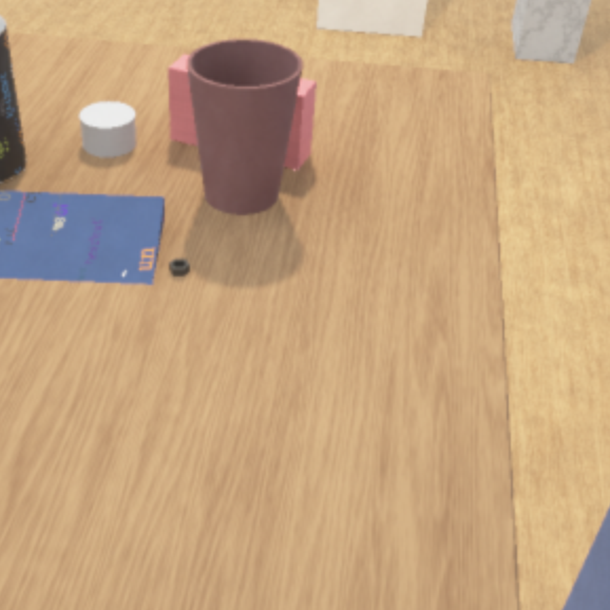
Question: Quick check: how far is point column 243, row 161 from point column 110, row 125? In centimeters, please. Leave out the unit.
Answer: 14.6

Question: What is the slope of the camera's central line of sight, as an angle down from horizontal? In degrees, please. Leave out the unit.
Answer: 38

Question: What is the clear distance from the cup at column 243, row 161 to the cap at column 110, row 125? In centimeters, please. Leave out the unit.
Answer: 8.2

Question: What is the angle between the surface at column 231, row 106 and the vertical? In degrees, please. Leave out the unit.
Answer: 7

